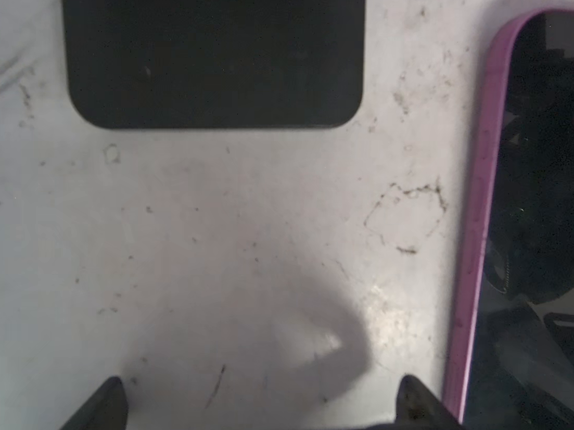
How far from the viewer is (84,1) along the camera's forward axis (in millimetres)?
74

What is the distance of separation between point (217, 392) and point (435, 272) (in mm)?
73

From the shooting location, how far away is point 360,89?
0.089 metres

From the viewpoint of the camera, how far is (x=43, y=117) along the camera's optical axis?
0.270ft

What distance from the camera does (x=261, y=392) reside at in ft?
0.347

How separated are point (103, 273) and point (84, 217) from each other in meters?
0.015

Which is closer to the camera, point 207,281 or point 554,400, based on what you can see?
point 207,281

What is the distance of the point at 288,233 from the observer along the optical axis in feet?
0.326

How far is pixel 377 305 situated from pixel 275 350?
0.108ft

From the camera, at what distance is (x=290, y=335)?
0.105 meters

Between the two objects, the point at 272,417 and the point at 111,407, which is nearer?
the point at 111,407

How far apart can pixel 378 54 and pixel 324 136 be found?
0.025 metres

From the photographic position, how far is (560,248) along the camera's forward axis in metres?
0.109

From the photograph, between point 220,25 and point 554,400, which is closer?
point 220,25

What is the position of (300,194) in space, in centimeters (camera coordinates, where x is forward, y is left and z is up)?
(9.8, -0.3, 0.6)

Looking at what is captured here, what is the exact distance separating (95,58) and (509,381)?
0.142 meters

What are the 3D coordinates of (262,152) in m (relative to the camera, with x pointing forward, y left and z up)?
(0.094, 0.007, 0.016)

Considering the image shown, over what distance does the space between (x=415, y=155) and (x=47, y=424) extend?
0.125m

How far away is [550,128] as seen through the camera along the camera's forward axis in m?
0.101

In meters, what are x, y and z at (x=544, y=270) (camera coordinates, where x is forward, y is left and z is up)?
(0.109, -0.074, -0.015)

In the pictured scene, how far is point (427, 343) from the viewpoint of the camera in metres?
0.115
